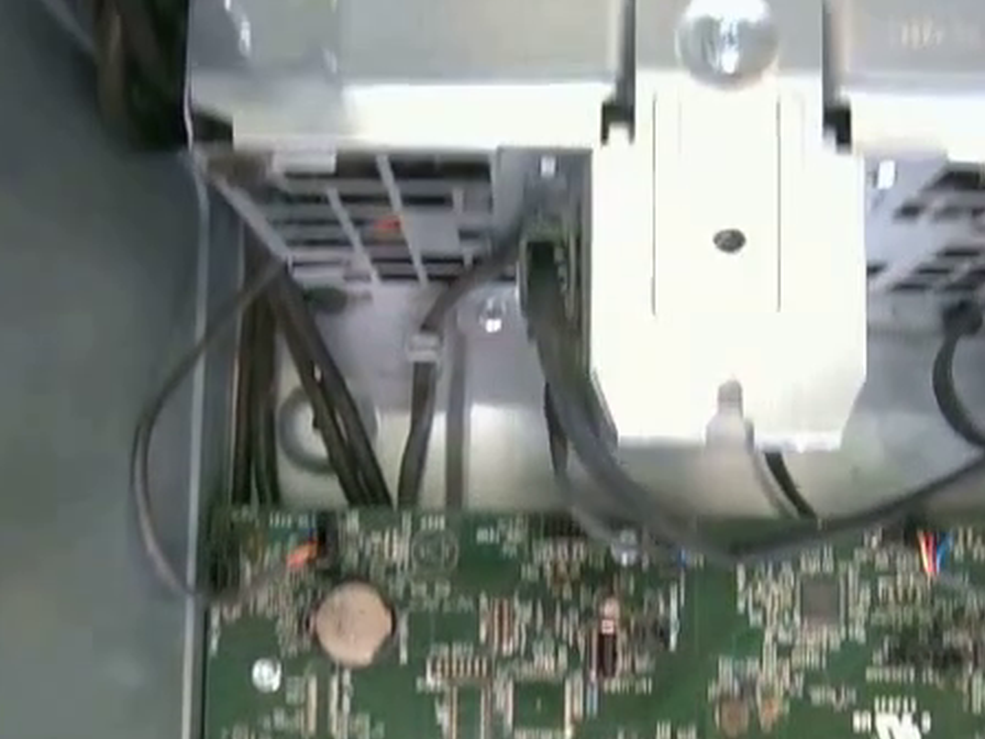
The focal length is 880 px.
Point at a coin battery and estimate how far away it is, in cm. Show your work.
Location: (352, 619)
Edges: (324, 652), (380, 596)
Apparent size = √((380 − 324)² + (652 − 596)²) = 79 px
True size ≈ 2.1 cm
Distance = focal length × true size / apparent size = 880 × 2.1 / 79 = 23.4 cm
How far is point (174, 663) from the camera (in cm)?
21.7
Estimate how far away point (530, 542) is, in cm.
23.2
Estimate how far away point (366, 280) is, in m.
0.238
